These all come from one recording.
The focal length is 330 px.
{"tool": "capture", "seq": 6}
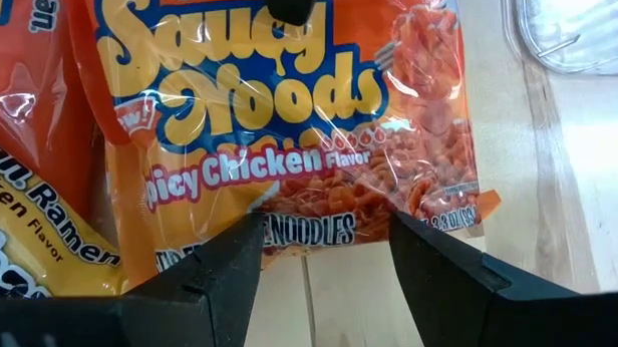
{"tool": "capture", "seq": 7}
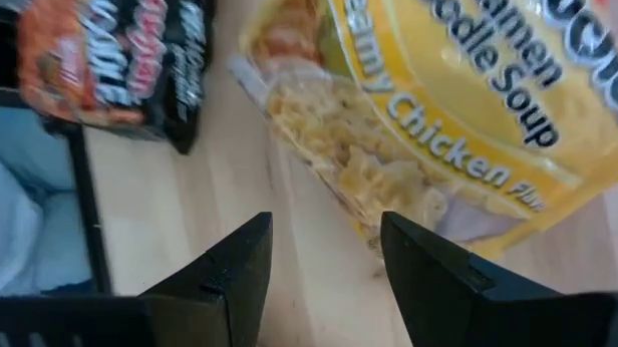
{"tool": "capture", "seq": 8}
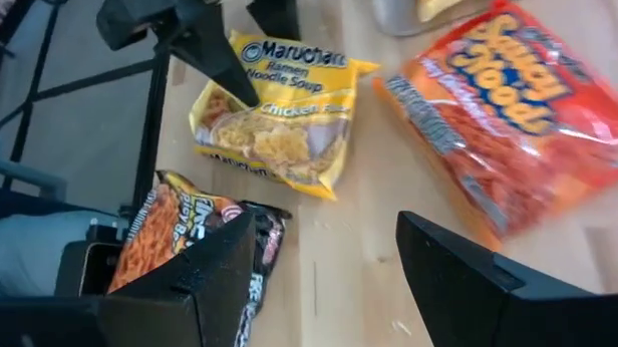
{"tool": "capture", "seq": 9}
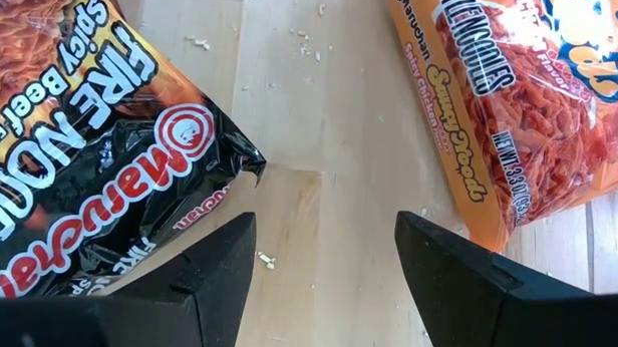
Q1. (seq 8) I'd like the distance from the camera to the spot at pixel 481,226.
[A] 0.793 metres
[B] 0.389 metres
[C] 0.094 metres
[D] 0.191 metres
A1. D

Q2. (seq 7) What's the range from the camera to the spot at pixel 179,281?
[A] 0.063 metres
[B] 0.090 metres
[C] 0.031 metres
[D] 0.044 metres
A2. A

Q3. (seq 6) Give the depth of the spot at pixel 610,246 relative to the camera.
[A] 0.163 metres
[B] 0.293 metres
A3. A

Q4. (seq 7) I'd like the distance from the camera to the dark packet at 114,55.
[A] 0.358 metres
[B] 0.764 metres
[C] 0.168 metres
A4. C

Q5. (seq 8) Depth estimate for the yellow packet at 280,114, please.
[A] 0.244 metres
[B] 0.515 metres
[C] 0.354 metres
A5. A

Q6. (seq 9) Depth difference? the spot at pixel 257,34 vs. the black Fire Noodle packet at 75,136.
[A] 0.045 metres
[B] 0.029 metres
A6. A

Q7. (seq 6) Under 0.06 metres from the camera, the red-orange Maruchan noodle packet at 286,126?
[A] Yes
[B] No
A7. B

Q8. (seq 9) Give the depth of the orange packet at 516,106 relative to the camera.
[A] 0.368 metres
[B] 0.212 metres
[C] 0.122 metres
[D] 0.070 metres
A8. C

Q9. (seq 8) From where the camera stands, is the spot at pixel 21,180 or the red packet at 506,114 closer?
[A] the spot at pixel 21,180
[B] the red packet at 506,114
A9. B

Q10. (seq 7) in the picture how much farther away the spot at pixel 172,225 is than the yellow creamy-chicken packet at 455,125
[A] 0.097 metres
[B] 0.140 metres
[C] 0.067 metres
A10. A

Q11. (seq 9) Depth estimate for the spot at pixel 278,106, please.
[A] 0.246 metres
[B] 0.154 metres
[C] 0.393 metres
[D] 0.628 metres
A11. B

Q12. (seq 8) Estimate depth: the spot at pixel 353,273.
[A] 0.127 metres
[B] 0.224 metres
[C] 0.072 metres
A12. B

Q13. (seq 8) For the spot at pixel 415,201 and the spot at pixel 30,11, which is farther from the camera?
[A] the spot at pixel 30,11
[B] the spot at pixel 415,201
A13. A

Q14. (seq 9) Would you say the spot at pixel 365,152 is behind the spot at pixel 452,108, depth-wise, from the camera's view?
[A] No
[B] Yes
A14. B

